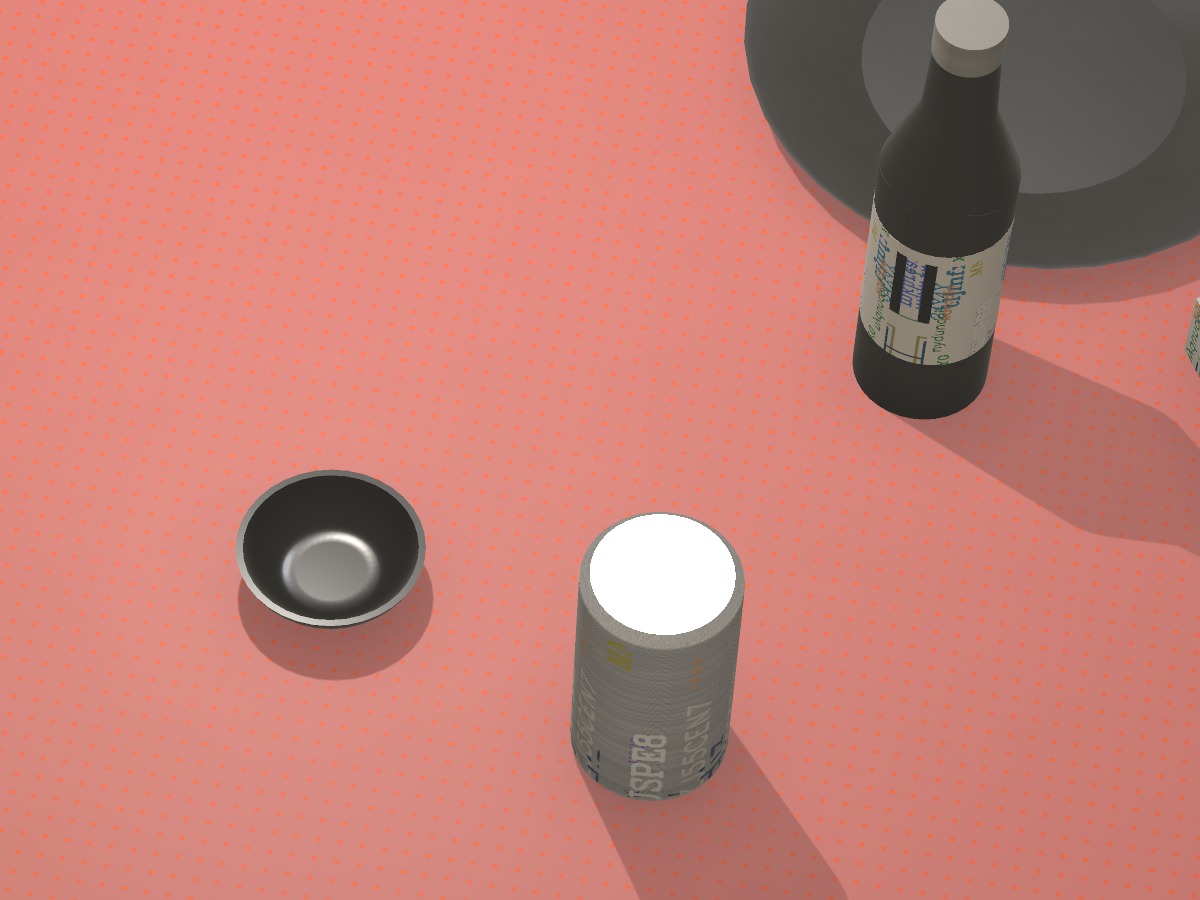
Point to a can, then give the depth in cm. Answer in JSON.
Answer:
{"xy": [655, 655], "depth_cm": 188.1}

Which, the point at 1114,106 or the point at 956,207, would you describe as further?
the point at 1114,106

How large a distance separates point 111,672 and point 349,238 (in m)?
0.25

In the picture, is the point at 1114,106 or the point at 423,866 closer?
the point at 423,866

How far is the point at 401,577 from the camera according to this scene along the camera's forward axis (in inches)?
79.57

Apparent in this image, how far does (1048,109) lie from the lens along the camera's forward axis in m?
2.19

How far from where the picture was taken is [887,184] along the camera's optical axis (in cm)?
199.0

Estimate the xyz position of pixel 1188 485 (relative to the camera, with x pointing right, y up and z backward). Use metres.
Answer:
(0.257, -0.015, -2.078)

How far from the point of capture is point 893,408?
2092 mm

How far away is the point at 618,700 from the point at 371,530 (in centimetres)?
17.7

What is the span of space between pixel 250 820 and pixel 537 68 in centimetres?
42.4

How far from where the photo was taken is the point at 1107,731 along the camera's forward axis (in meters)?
2.00

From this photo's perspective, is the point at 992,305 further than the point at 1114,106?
No

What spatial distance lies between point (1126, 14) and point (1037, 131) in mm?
86

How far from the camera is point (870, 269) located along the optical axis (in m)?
2.04

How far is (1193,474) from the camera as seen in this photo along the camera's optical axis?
2.08m

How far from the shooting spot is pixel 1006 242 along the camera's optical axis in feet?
6.62

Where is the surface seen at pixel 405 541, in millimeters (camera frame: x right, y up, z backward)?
(-83, -39, -2029)
